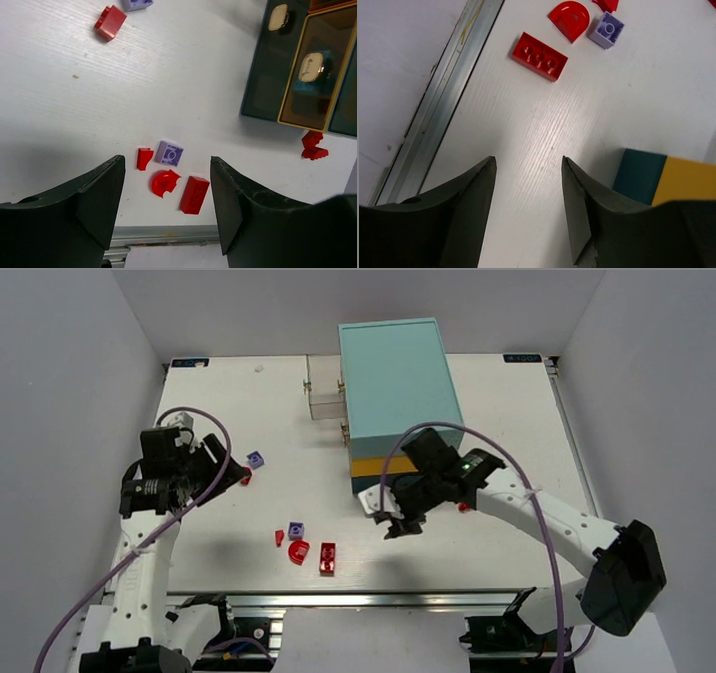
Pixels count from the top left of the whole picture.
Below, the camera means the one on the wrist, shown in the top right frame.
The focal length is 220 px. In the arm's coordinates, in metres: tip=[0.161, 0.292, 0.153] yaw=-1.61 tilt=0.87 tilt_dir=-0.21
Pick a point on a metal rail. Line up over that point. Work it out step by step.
Metal rail: pixel (442, 95)
Spot straight below the gripper: (511, 146)
Gap right in the image ≈ -0.087 m
Gap up in the image ≈ 0.064 m
Image right, in the arm's axes = (cos(yaw), sin(yaw)) = (cos(-1.61), sin(-1.61)) = (-0.039, -0.999)
Image up, in the arm's axes = (-sin(yaw), cos(yaw)) = (0.999, -0.039)
Move = gap right × image right + gap up × image up = -0.087 × (-0.039, -0.999) + 0.064 × (0.999, -0.039) = (0.067, 0.084) m
Target = tip + move = (0.161, 0.292) + (0.067, 0.084) = (0.228, 0.376) m
Length of the move = √(0.067² + 0.084²) = 0.107 m
Lined up before the move (within 0.02 m)? 0.107 ≥ 0.02, so no
